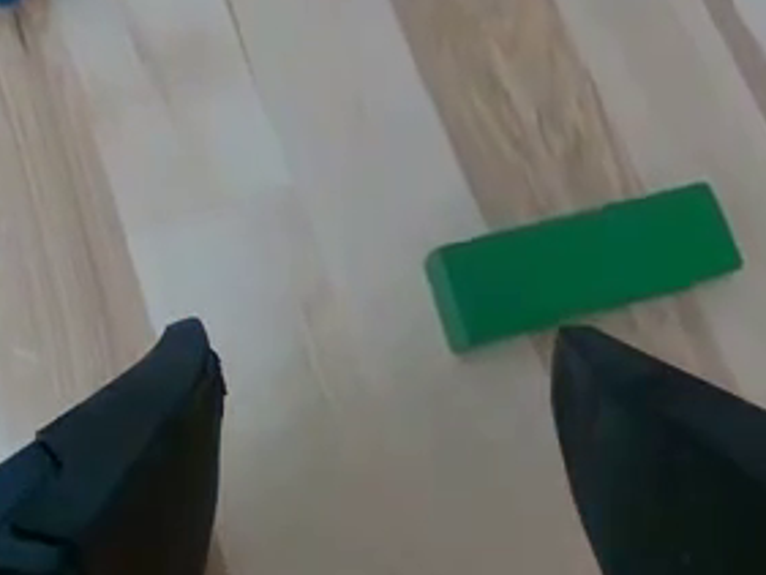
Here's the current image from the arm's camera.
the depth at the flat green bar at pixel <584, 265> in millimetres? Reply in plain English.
Its depth is about 212 millimetres.
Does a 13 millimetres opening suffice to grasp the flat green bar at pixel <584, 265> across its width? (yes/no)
No.
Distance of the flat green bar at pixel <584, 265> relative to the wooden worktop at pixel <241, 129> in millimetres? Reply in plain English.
Estimated: 92 millimetres.
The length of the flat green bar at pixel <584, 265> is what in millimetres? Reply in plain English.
77 millimetres.
